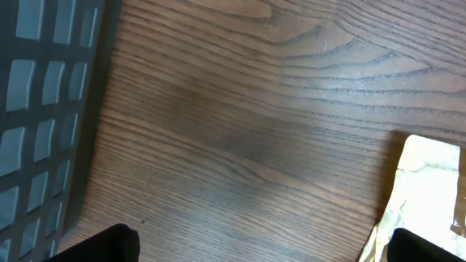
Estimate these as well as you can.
Relative to the gripper, how far over to the left or right is the snack bag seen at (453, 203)? Report lengths in m.
Answer: 0.144 m to the right
if the hand moves 0.2 m straight ahead, does it still fall short of the snack bag
Reply YES or NO.
Answer: NO
